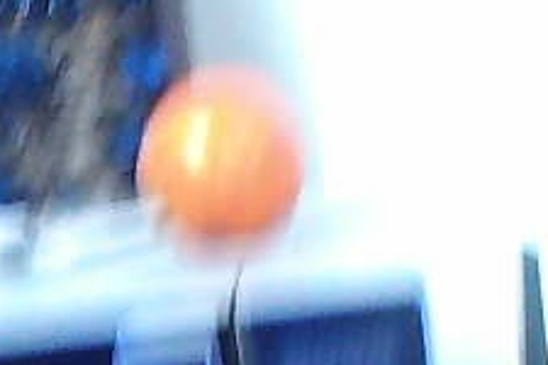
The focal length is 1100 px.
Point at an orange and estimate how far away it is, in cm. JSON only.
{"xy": [220, 152], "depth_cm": 48.8}
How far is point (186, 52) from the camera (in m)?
0.918
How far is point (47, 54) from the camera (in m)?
0.926
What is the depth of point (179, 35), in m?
0.917
